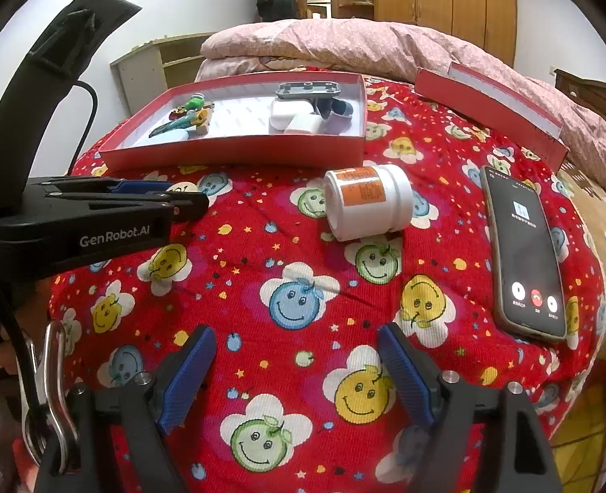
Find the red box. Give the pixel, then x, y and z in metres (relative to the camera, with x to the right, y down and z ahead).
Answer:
[232,150], at (-0.055, -0.076, 0.182)

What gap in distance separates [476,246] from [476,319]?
55 mm

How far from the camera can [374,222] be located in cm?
12.9

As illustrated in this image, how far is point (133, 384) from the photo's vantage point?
0.195 feet

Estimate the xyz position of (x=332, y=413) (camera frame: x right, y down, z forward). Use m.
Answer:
(0.014, 0.075, 0.095)

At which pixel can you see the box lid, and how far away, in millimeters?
(488, 108), 254 millimeters

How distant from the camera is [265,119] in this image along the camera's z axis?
0.243m

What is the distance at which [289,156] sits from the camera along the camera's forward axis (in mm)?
182

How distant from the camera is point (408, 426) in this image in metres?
0.085

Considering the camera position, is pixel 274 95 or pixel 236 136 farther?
pixel 274 95

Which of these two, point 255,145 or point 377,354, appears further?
point 255,145

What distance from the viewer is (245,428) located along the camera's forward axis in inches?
3.54

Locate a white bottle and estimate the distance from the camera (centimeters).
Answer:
(369, 202), 12.3 centimeters

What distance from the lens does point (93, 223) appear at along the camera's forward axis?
0.062 m

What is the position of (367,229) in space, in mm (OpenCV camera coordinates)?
(35, -9, 132)

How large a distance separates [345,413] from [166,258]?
139 millimetres

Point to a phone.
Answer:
[528, 255]

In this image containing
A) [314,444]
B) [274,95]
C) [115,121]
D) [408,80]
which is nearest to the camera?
[314,444]

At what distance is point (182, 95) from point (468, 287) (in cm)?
41.8

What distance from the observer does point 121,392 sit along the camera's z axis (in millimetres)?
54

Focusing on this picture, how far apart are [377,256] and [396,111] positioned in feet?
0.644
